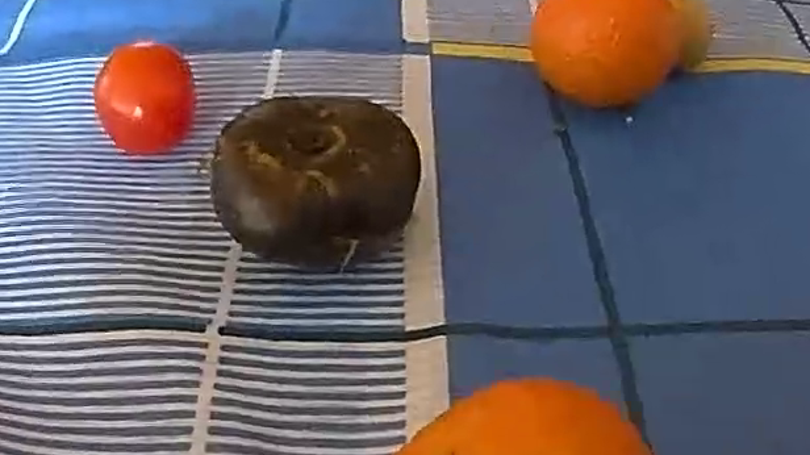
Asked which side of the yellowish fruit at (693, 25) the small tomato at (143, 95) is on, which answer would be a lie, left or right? right
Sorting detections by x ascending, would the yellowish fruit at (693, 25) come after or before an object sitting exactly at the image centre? after
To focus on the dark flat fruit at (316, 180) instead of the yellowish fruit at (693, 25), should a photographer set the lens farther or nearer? nearer
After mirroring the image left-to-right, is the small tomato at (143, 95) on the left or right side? right
